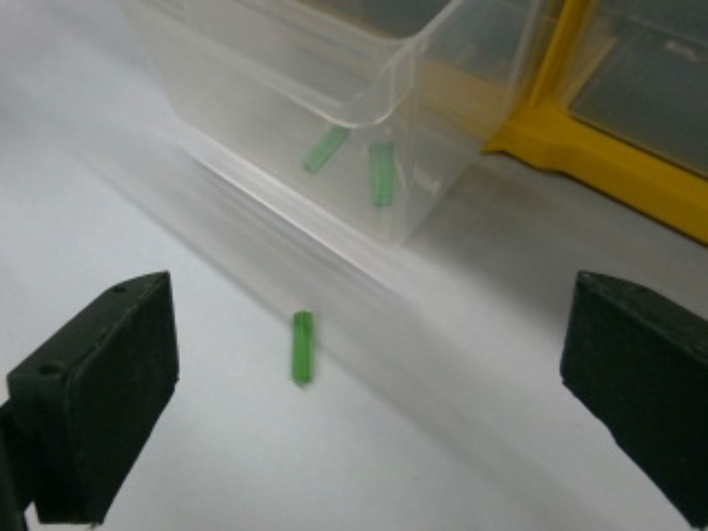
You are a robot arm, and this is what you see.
Pixel (485, 492) and pixel (43, 324) differ in depth, and the closer of them is pixel (485, 492).
The picture puts pixel (388, 456) at a depth of 6.0 in.
Between pixel (315, 304) and pixel (29, 421), the one that comes first in depth is pixel (29, 421).
